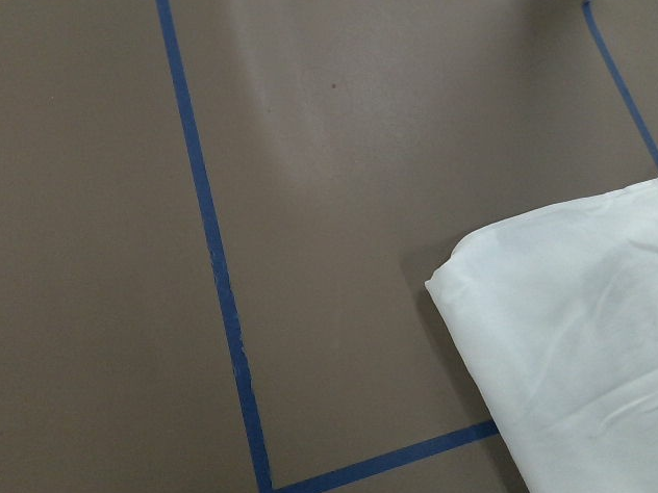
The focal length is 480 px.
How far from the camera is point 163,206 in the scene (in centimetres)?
34.4

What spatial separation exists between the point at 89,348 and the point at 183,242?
9.0 centimetres

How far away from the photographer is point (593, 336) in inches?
14.33

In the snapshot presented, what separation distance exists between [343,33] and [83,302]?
0.299m

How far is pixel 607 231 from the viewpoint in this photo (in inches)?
15.70

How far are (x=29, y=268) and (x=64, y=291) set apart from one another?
27mm

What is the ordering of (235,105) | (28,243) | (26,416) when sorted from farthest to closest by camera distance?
1. (235,105)
2. (28,243)
3. (26,416)

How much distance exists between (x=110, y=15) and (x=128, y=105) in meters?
0.086

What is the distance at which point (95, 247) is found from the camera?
32.7cm

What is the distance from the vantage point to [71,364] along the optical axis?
30.1 cm

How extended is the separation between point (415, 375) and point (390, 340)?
0.096 feet

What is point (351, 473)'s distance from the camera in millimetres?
307

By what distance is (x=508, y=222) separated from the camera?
1.261ft

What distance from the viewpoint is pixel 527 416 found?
13.21 inches

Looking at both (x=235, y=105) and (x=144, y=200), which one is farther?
(x=235, y=105)

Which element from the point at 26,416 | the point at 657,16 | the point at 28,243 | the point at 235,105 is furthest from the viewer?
the point at 657,16

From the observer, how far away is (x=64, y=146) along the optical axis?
0.346 meters

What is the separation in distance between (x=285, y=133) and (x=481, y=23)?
0.225 metres

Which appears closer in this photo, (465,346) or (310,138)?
(465,346)

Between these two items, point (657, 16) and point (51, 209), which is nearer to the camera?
point (51, 209)

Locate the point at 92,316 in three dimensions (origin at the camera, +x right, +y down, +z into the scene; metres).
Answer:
(-0.153, 0.045, 0.312)

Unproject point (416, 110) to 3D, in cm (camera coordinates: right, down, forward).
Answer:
(7.4, -11.4, 40.8)

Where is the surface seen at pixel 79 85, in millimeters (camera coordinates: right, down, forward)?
(-186, -120, 363)
